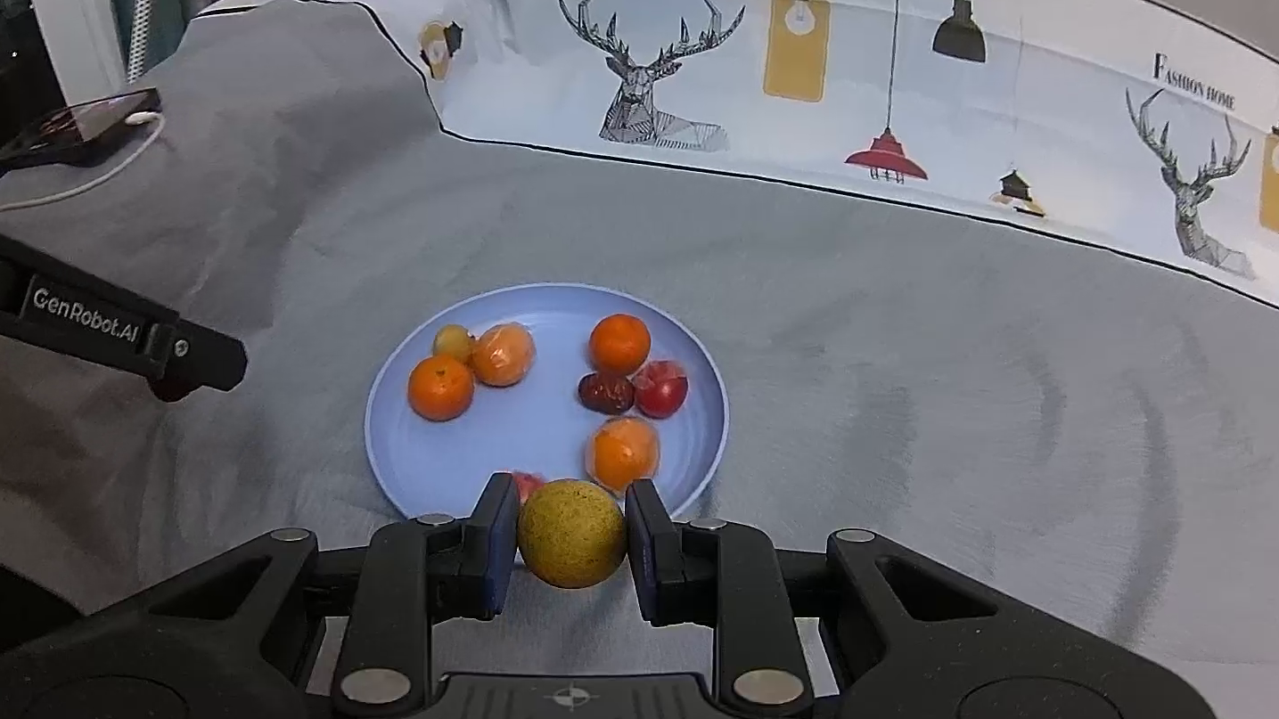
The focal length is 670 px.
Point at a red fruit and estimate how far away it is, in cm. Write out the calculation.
Position in the image: (660, 385)
Endpoints: (656, 360), (666, 417)
Apparent size = √((666 - 656)² + (417 - 360)²) = 58 px
True size ≈ 3.2 cm
Distance = focal length · true size / apparent size = 670 · 3.2 / 58 = 37.0 cm
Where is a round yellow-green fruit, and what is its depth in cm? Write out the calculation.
Position in the image: (571, 521)
Endpoints: (571, 479), (571, 588)
Apparent size = 588 - 479 = 109 px
True size ≈ 2.2 cm
Distance = focal length · true size / apparent size = 670 · 2.2 / 109 = 13.5 cm
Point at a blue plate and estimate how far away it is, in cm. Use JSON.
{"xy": [532, 425], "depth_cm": 37.7}
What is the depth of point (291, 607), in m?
0.074
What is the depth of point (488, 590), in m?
0.096
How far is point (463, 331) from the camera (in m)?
0.399
